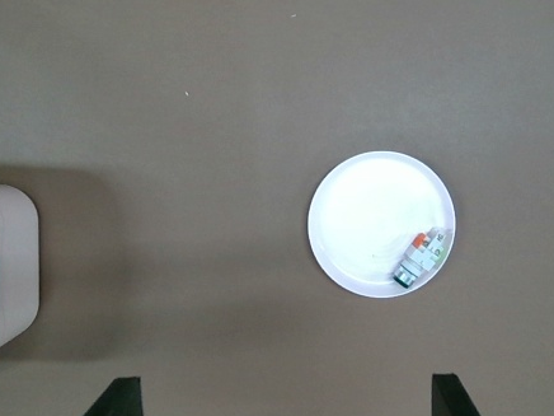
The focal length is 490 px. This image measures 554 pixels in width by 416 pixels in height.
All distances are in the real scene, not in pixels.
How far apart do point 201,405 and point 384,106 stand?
1.508 ft

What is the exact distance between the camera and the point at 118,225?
0.659 metres

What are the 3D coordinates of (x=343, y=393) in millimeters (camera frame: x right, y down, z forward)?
(88, 245, 644)

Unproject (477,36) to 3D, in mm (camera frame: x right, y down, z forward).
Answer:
(251, -216, 595)

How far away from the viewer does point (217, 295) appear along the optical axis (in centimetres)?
65.2

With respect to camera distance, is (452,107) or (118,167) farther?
(118,167)

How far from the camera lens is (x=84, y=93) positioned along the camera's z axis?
652 mm

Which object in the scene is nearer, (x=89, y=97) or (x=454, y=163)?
(x=454, y=163)

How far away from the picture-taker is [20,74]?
2.161 feet

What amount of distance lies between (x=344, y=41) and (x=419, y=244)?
27.1 centimetres

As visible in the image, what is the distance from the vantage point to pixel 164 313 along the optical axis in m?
0.661

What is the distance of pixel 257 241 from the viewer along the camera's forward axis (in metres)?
0.642

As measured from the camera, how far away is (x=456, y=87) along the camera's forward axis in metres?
0.602

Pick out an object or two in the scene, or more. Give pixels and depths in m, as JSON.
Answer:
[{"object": "plate", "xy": [361, 216], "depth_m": 0.622}]

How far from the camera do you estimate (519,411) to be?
62.1 cm

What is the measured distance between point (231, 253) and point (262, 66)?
242mm
